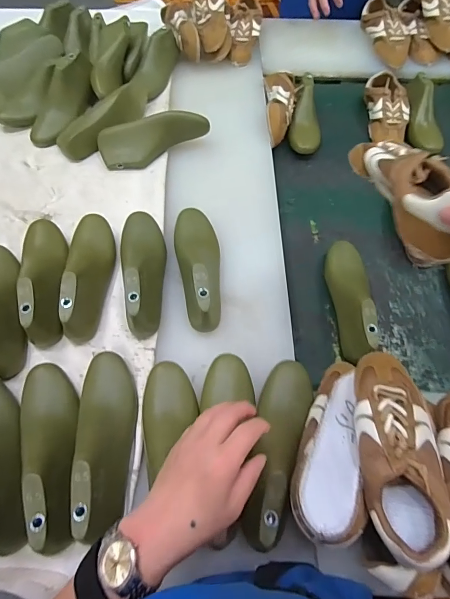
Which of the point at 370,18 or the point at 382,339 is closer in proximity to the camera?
the point at 382,339

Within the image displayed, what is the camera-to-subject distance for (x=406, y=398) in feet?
1.53

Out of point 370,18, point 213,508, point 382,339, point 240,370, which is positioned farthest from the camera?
point 370,18

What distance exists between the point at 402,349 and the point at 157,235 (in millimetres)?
483

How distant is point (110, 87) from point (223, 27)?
1.096 feet

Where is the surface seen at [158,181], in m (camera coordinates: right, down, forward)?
(-0.139, -0.245, 0.741)

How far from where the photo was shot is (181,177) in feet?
2.50

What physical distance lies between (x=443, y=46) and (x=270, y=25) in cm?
50.8

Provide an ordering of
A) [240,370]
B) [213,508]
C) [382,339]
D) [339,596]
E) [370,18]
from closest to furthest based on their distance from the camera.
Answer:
[213,508] < [339,596] < [240,370] < [382,339] < [370,18]

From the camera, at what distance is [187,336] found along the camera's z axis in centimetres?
60.3

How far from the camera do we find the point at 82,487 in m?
0.43

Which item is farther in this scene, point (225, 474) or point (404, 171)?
point (404, 171)

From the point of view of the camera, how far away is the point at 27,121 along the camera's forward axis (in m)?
0.80

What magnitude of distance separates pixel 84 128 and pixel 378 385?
72.8 centimetres

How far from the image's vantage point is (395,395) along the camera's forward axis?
0.47 m

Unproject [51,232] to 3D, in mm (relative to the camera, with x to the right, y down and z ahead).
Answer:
(-319, -124, 656)

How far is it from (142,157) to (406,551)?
28.89 inches

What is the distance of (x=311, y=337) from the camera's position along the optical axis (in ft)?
2.17

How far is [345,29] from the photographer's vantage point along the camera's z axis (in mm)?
1125

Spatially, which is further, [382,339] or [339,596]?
[382,339]

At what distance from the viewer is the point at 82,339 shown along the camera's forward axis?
594 mm

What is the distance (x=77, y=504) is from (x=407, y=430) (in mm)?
384

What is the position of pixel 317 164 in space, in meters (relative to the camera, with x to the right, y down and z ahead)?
(0.215, -0.320, 0.855)
